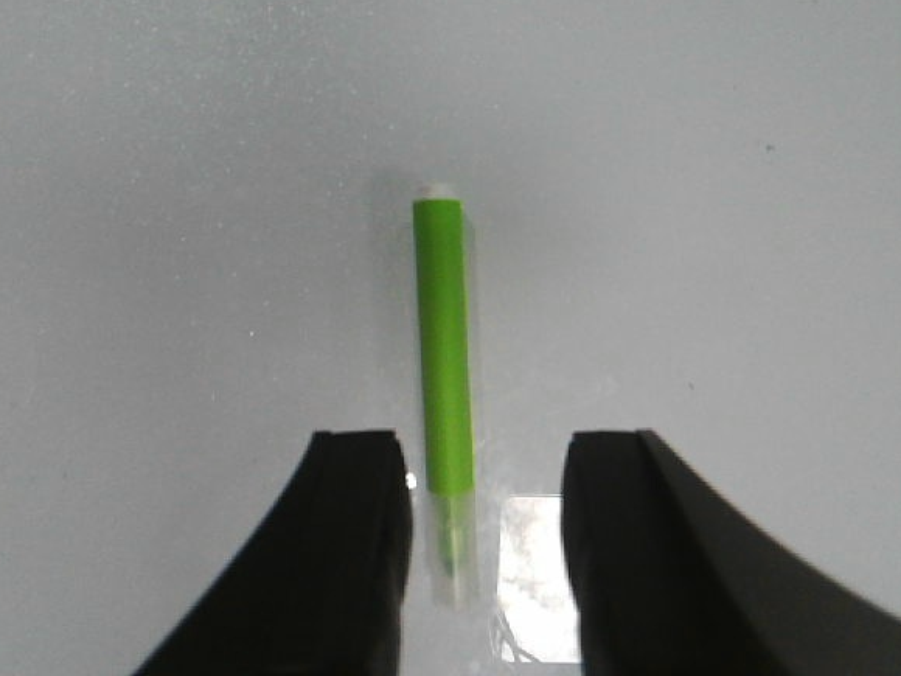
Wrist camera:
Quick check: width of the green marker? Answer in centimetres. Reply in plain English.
roughly 1.4 centimeters

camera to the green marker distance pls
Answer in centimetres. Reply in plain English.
Around 24.0 centimeters.

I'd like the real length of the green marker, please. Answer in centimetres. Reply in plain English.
That's around 13.8 centimeters.

